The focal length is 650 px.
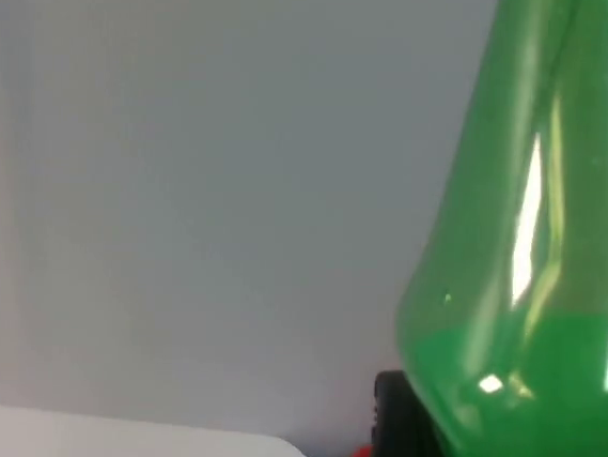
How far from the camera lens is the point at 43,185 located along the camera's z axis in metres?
0.440

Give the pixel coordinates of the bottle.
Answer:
[526,246]

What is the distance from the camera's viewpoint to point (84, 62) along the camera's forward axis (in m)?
0.398

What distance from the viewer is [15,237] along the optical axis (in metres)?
0.461

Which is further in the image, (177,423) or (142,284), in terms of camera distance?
(177,423)

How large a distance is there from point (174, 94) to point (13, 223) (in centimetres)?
15.2

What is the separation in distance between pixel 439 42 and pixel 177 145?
174 millimetres

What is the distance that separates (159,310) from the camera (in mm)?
496

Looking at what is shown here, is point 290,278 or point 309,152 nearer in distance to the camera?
point 309,152

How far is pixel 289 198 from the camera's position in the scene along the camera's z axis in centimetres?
44.4

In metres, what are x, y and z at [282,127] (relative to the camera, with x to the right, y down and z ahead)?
(-0.014, -0.064, 0.419)

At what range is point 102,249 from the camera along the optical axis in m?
0.467

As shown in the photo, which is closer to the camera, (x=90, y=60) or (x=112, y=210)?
(x=90, y=60)

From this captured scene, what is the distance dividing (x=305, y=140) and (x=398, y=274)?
125 millimetres

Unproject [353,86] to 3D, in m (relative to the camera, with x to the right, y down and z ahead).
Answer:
(0.030, -0.087, 0.406)

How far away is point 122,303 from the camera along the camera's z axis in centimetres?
49.3

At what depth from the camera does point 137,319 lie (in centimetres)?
50.1

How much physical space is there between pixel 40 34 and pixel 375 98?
20.4 cm
